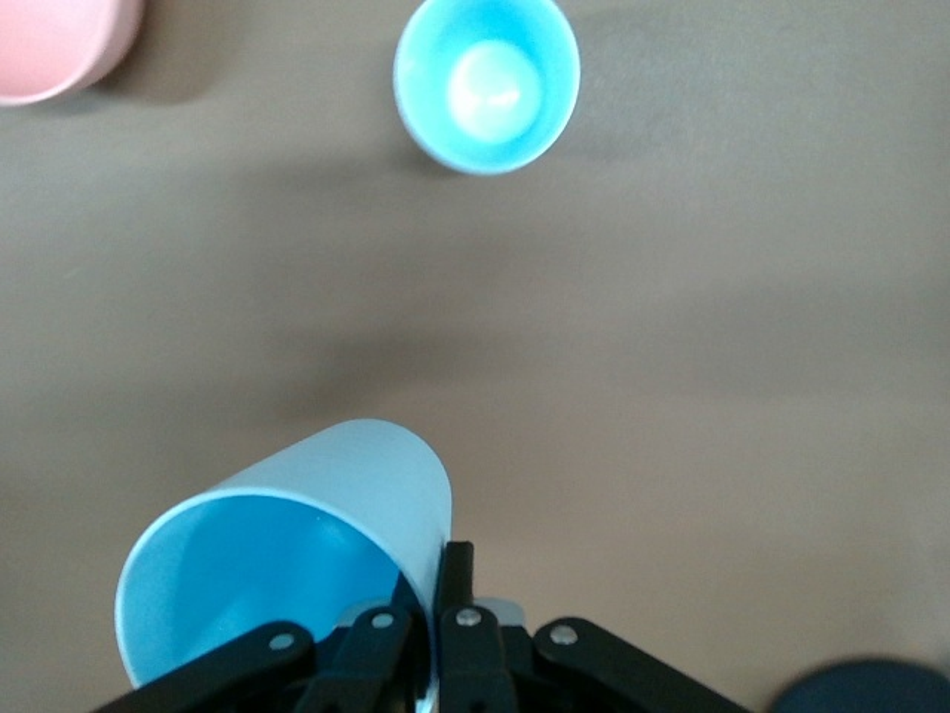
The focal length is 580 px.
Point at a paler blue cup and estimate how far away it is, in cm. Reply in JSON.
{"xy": [486, 70], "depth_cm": 31.0}
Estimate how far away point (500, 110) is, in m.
0.316
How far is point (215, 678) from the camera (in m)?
0.098
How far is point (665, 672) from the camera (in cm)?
9.8
